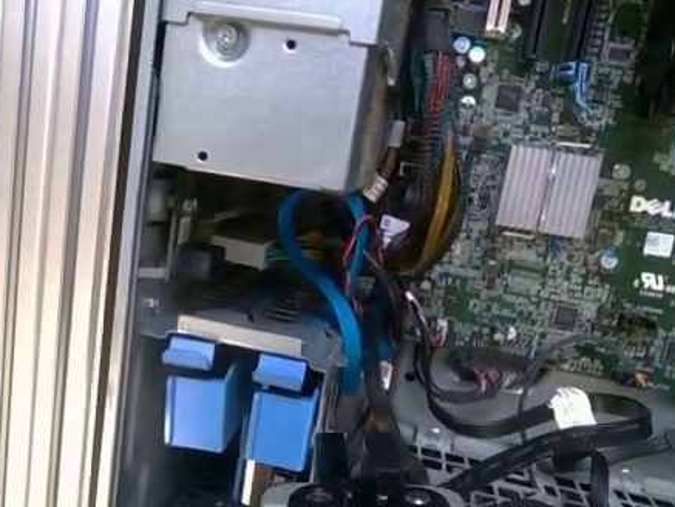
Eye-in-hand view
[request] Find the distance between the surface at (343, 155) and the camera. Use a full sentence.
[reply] The estimated depth of the surface at (343, 155) from the camera is 184 mm.
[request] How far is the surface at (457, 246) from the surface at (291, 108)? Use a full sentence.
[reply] The distance separating the surface at (457, 246) and the surface at (291, 108) is roughly 166 mm.
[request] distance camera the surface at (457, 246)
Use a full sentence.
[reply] The surface at (457, 246) is at a depth of 326 mm.
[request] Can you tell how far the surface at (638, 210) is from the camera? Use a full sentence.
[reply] In camera coordinates, the surface at (638, 210) has a depth of 312 mm.
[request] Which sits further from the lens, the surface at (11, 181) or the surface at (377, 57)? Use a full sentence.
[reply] Of the pair the surface at (377, 57) and the surface at (11, 181), the one farther out is the surface at (11, 181).
